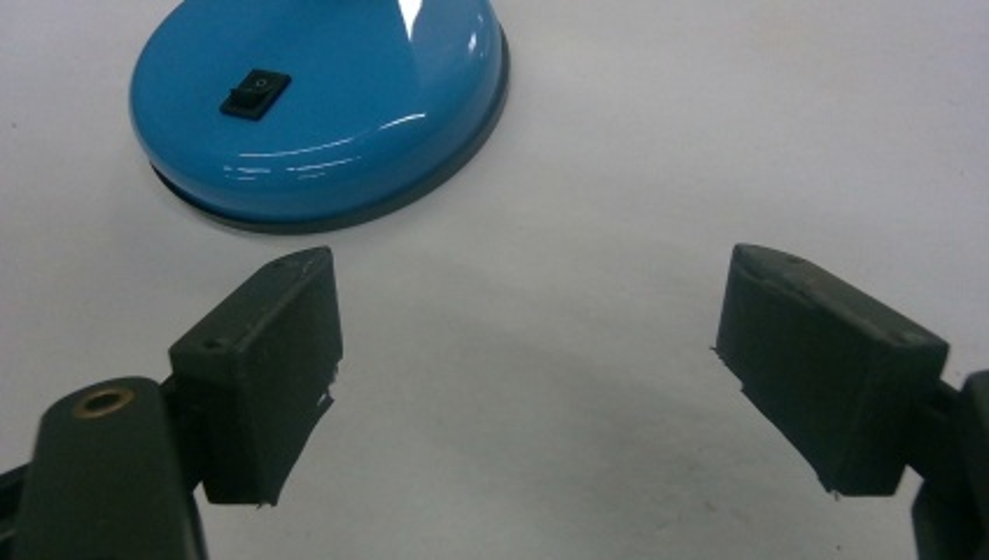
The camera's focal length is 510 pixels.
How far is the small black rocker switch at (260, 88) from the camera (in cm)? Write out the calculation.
Real size ≈ 2.0 cm
Edges: (234, 115), (275, 73)
Size in pixels = √((275 − 234)² + (115 − 73)²) = 59 px
Depth = focal length × real size ÷ size in pixels = 510 × 2.0 ÷ 59 = 17.3 cm
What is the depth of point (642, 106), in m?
0.19
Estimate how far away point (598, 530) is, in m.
0.12
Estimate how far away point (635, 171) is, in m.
0.17
